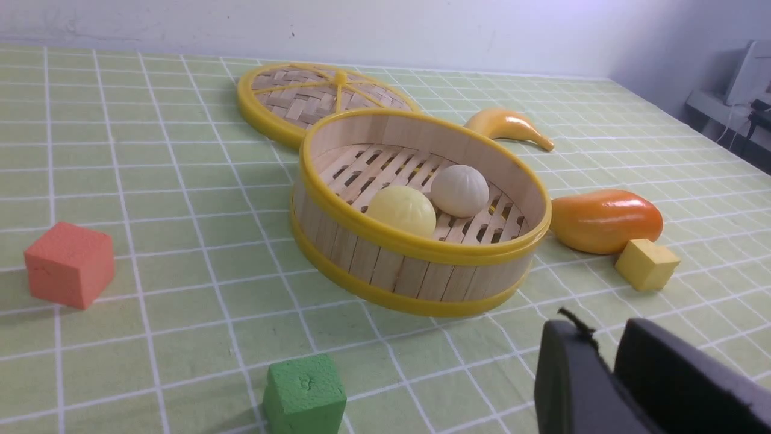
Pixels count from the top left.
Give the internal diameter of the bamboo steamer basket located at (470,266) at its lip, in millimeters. roughly 212 millimetres
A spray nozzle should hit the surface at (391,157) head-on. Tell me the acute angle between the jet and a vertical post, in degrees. roughly 2 degrees
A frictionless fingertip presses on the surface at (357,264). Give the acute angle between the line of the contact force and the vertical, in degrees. roughly 90 degrees
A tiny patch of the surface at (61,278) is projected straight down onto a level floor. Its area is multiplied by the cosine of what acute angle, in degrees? roughly 88 degrees
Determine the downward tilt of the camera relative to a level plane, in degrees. roughly 33 degrees
